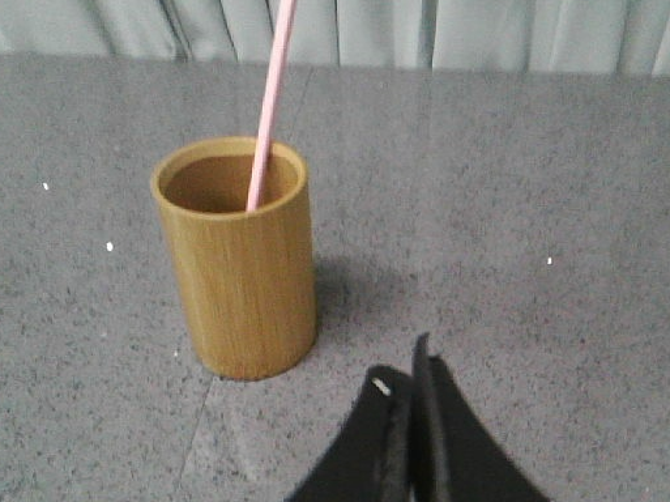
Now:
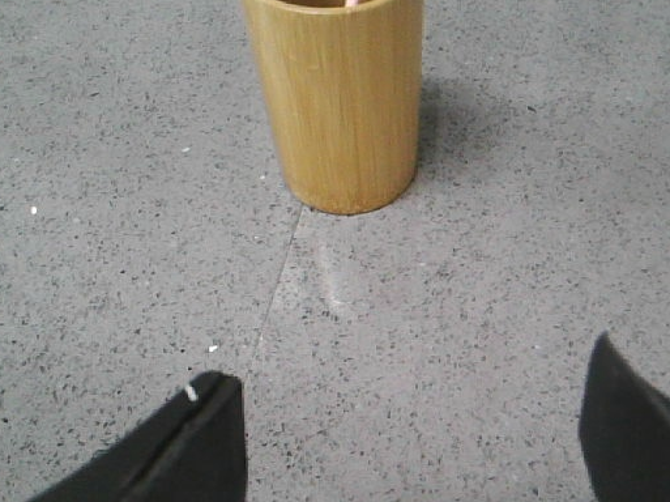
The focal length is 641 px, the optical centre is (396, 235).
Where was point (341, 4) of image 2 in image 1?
[243, 209]
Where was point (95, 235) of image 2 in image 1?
[13, 422]
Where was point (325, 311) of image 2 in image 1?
[235, 471]
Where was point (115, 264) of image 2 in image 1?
[32, 447]
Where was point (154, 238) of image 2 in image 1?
[71, 419]
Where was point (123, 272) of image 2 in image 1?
[39, 454]
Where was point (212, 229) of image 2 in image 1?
[127, 405]
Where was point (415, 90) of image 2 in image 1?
[309, 271]
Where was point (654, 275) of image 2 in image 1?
[524, 407]
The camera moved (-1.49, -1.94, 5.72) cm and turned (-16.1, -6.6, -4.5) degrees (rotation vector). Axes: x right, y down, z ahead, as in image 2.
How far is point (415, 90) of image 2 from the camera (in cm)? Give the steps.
Same point in image 1: (309, 271)
Lens distortion: small
Without the rotation = (309, 271) rotated by (16.1, 6.6, 4.5) degrees = (387, 85)
Shift in x = 387 - 415 = -28 px
Pixels from centre = 387 - 396 = -9 px
Depth = (focal length × move right - pixels from centre × move ahead) / shift = (641 × (-1.49) - (-9) × 5.72) / (-28) = (-955.09 - (-51.48)) / (-28) = -903.61 / (-28) = 32.3 cm
